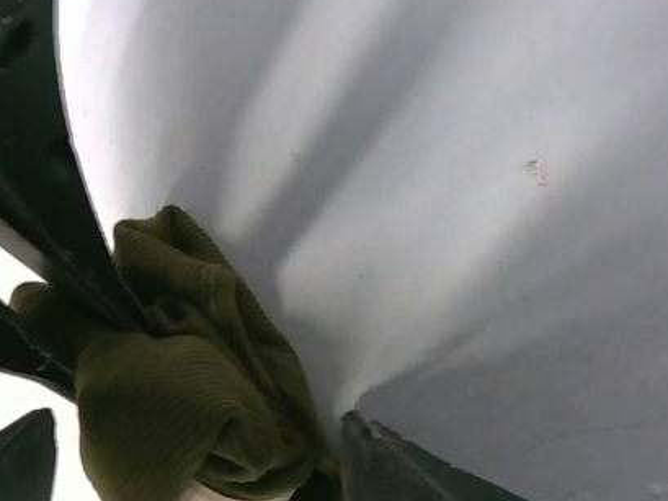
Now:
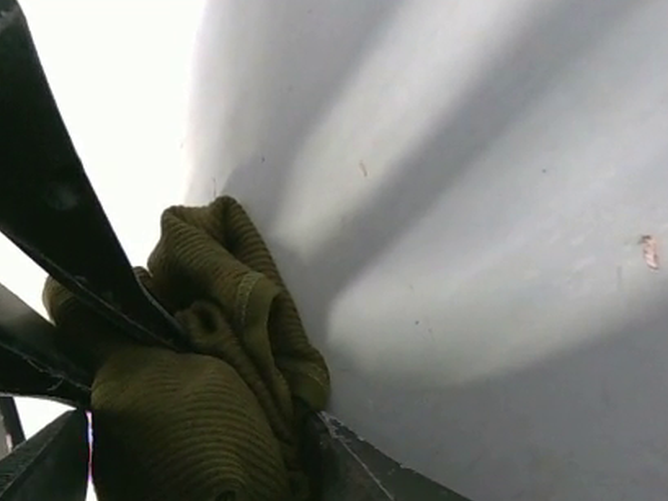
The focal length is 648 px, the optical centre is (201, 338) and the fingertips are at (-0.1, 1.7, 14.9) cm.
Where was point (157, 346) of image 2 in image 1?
[132, 332]
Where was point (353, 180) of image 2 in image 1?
[282, 166]
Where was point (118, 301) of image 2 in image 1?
[97, 281]
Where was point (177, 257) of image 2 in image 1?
[134, 262]
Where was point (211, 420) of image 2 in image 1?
[202, 370]
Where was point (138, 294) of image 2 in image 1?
[113, 277]
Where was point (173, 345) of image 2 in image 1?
[145, 331]
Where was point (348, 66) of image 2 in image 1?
[267, 72]
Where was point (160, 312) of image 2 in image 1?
[132, 298]
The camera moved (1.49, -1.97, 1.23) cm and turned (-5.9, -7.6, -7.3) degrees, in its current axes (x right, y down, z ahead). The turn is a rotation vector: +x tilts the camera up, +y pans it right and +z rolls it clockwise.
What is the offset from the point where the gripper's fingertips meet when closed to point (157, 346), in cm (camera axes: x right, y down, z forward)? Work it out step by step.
In image 1: (132, 332)
Lens distortion: small
With the camera's turn undone = (132, 332) rotated by (5.9, 7.6, 7.3) degrees = (223, 262)
Disparity in y = 262 - 346 = -84 px
Pixels from centre = 262 - 338 = -76 px
Depth = (focal length · move down - pixels from centre · move ahead) / disparity = (648 · (-1.97) - (-76) · 1.23) / (-84) = (-1276.56 - (-93.48)) / (-84) = -1183.08 / (-84) = 14.1 cm
Right of the camera = (x - centre x) · depth / focal length = (157 - 201) · 14.1 / 648 = -1.0 cm
Down from the camera = (y - centre y) · depth / focal length = (346 - 338) · 14.1 / 648 = 0.2 cm
Offset = (right, down, depth) - fingertips = (-1.0, 0.2, 14.1) - (-0.1, 1.7, 14.9) = (-0.9, -1.5, -0.8) cm
Between the fingers? maybe
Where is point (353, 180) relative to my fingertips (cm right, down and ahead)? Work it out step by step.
In image 1: (282, 166)
Lens distortion: small
With the camera's turn undone = (282, 166) rotated by (5.9, 7.6, 7.3) degrees = (403, 105)
Disparity in y = 105 - 180 = -75 px
Pixels from centre = 105 - 338 = -233 px
Depth = (focal length · move down - pixels from centre · move ahead) / disparity = (648 · (-1.97) - (-233) · 1.23) / (-75) = (-1276.56 - (-286.59)) / (-75) = -989.97 / (-75) = 13.2 cm
Right of the camera = (x - centre x) · depth / focal length = (353 - 201) · 13.2 / 648 = 3.1 cm
Down from the camera = (y - centre y) · depth / focal length = (180 - 338) · 13.2 / 648 = -3.2 cm
Offset = (right, down, depth) - fingertips = (3.1, -3.2, 13.2) - (-0.1, 1.7, 14.9) = (3.2, -4.9, -1.7) cm
Between the fingers? no
